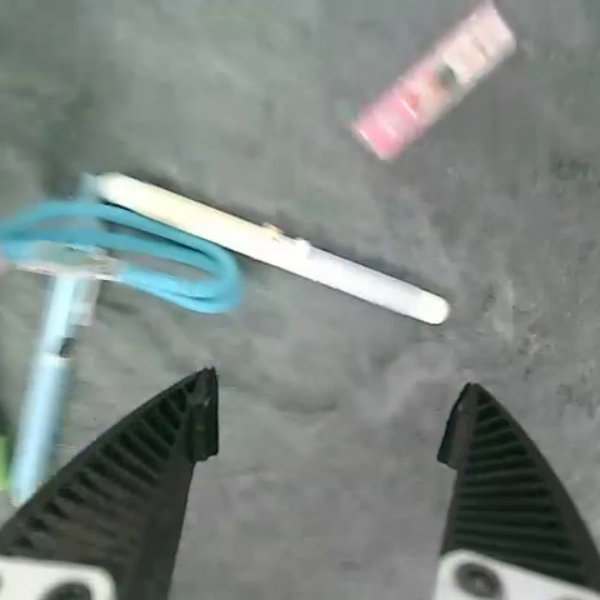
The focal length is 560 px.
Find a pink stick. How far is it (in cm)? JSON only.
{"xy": [434, 78], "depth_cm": 20.6}
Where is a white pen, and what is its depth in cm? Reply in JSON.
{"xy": [269, 245], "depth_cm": 22.1}
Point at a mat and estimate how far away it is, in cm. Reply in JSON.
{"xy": [556, 225], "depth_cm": 22.6}
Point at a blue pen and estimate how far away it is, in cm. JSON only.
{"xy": [45, 376], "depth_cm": 23.1}
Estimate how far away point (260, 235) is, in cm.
22.0
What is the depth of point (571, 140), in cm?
21.9
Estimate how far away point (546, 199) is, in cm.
22.4
